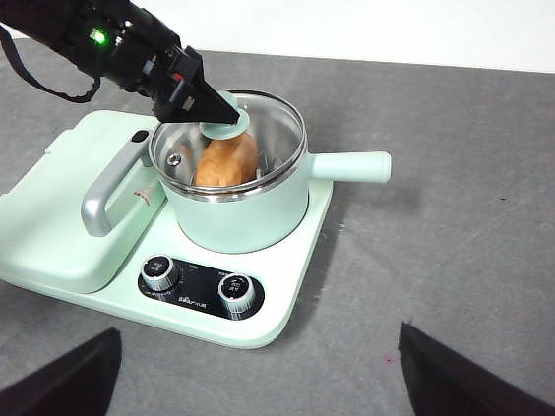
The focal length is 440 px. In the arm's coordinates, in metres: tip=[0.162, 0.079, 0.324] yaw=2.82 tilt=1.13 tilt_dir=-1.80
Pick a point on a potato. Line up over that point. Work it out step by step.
Potato: at (227, 160)
Where the gripper would land: below the picture
Error right in the picture: about -0.061 m
Error up in the picture: about 0.288 m
Picture right, in the arm's axes = (cos(yaw), sin(yaw)) = (cos(2.82), sin(2.82)) = (-0.949, 0.316)
Picture up, in the arm's axes = (-sin(yaw), cos(yaw)) = (-0.316, -0.949)
Move = error right * picture right + error up * picture up = -0.061 * (-0.949, 0.316) + 0.288 * (-0.316, -0.949) = (-0.033, -0.293) m
New position = tip + move = (0.162, 0.079) + (-0.033, -0.293) = (0.129, -0.214) m
Length of the move = sqrt((-0.033)^2 + (-0.293)^2) = 0.295 m
Lined up to begin with (within 0.02 m)? 0.295 >= 0.02, so no
